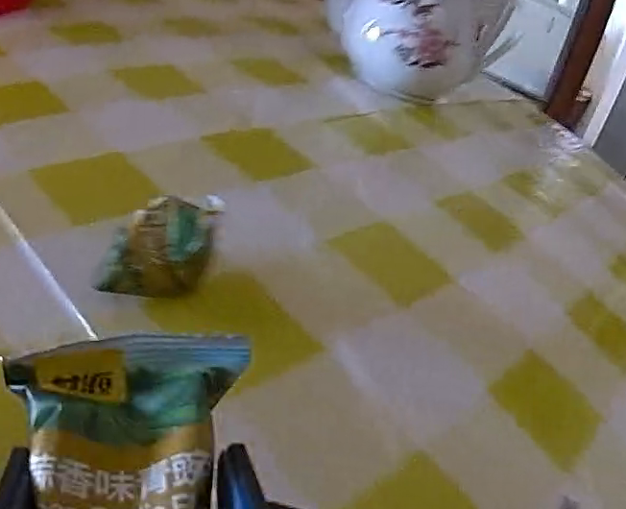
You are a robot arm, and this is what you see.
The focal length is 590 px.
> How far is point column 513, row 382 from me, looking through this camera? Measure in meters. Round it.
0.27 m
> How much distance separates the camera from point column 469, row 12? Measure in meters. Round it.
0.51 m
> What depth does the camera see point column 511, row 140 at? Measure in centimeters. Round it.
57 cm
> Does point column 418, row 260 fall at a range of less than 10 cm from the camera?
nope
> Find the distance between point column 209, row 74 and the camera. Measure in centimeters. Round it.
46 cm
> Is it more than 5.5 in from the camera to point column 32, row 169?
yep
